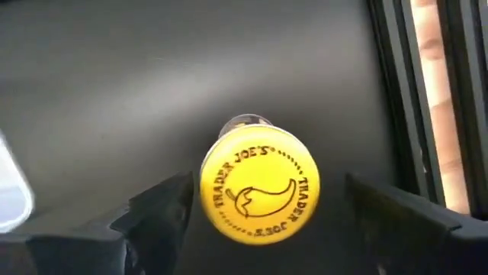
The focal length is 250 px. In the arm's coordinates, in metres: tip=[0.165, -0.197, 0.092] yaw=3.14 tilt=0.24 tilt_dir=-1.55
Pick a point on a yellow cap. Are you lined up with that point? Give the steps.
Yellow cap: pixel (259, 183)
Where the gripper would land: (270, 180)
Gap right in the picture ≈ -0.005 m
Gap up in the picture ≈ 0.003 m
Picture right, in the arm's axes = (cos(yaw), sin(yaw)) = (cos(3.14), sin(3.14)) = (-1.000, 0.002)
Picture up, in the arm's axes = (-sin(yaw), cos(yaw)) = (-0.002, -1.000)
Move = gap right * picture right + gap up * picture up = -0.005 * (-1.000, 0.002) + 0.003 * (-0.002, -1.000) = (0.005, -0.003) m
New position = tip + move = (0.165, -0.197) + (0.005, -0.003) = (0.170, -0.200) m
Distance to move = sqrt(0.005^2 + (-0.003)^2) = 0.006 m
Lined up (within 0.02 m)? 0.006 < 0.02, so yes
